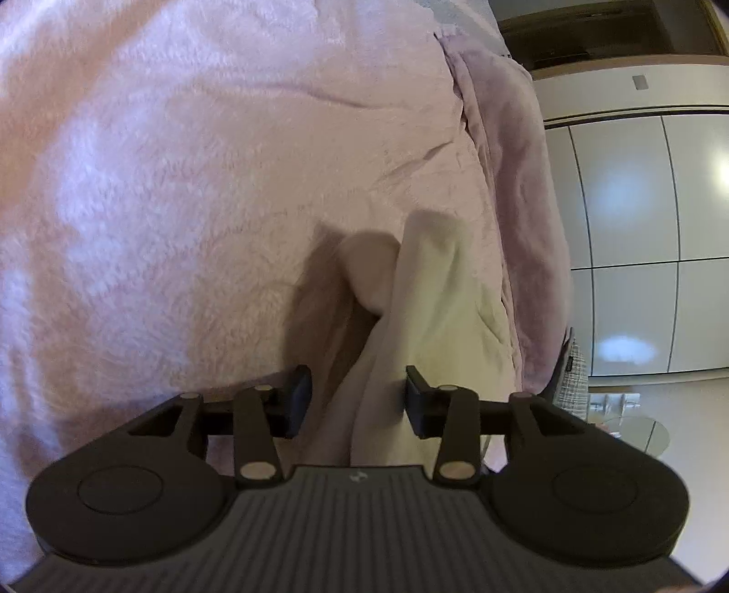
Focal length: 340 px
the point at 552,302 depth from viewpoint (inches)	20.9
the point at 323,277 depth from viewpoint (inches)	6.6
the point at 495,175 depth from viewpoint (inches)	18.3
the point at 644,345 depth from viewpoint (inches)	64.5
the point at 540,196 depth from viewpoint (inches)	18.4
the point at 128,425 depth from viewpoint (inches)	2.8
